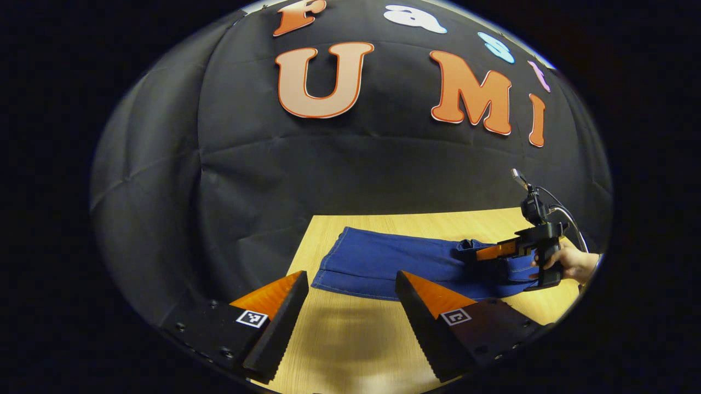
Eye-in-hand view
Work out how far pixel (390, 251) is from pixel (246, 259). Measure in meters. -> 0.632 m.
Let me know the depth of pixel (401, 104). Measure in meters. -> 0.455 m.
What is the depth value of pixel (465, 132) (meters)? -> 0.471 m.
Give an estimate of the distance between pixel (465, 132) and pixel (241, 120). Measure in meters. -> 0.788 m.
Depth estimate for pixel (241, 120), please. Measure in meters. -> 0.471 m.
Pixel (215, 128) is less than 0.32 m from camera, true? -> Nope.
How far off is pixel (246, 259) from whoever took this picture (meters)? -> 0.658 m.
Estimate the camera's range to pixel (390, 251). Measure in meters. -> 0.484 m.
